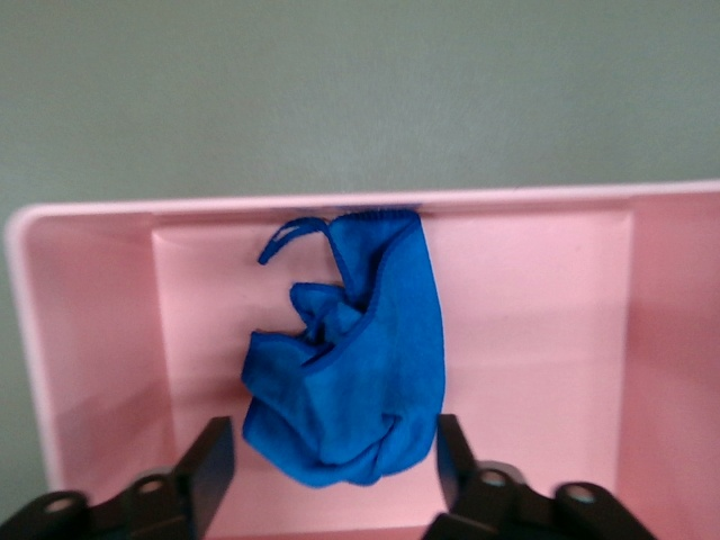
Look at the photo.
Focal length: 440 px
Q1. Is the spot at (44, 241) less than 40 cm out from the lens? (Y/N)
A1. Y

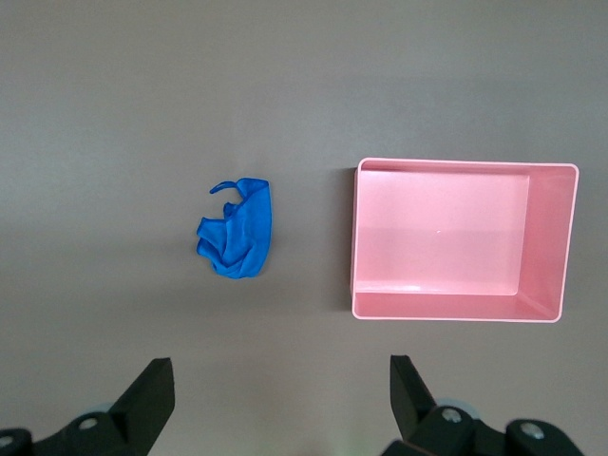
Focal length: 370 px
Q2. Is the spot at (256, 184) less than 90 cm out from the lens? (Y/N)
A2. Y

